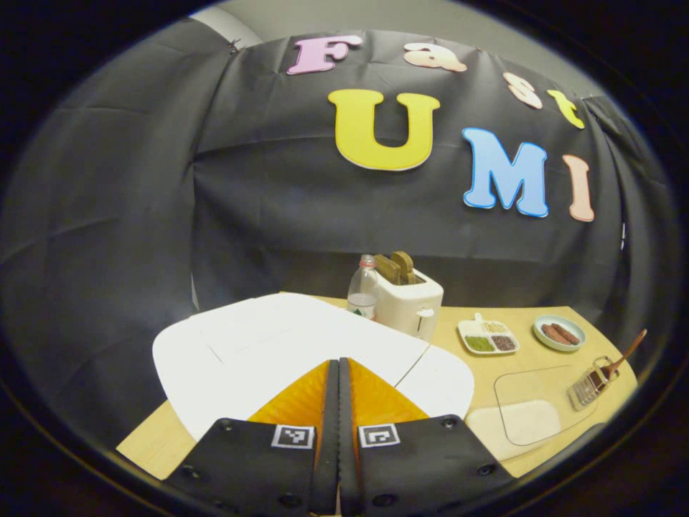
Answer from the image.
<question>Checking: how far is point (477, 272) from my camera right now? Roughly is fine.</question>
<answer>0.66 m</answer>
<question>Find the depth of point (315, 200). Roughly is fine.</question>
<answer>0.68 m</answer>
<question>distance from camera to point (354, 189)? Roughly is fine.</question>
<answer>0.66 m</answer>
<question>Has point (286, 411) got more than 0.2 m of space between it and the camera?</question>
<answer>No</answer>
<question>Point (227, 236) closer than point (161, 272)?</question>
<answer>No</answer>
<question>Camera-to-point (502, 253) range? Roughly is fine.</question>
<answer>0.63 m</answer>
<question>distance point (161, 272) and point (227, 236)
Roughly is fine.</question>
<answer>0.29 m</answer>
